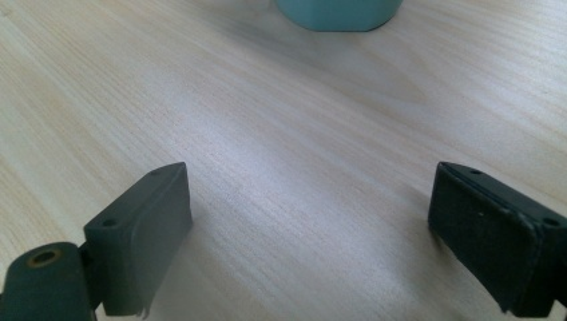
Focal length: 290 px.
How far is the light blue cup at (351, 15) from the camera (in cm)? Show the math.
True size ≈ 5.4 cm
Endpoints: (286, 15), (393, 15)
Size in the image = 393 − 286 = 107 px
Depth = focal length × true size / size in the image = 290 × 5.4 / 107 = 14.6 cm
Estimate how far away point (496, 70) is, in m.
0.136
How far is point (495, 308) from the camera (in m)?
0.090
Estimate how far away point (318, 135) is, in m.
0.121
